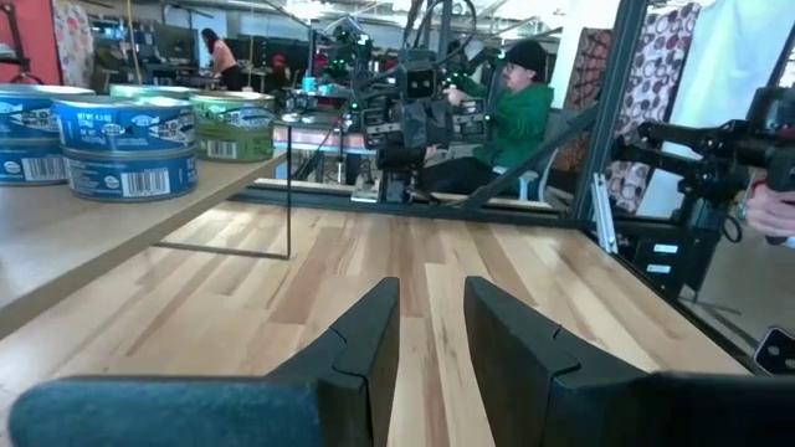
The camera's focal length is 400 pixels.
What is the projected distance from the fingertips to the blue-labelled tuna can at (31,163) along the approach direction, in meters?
0.188 m
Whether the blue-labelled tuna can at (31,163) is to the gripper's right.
no
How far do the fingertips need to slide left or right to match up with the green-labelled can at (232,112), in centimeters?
18.0 cm to the left
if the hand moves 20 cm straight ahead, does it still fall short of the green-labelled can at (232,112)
yes
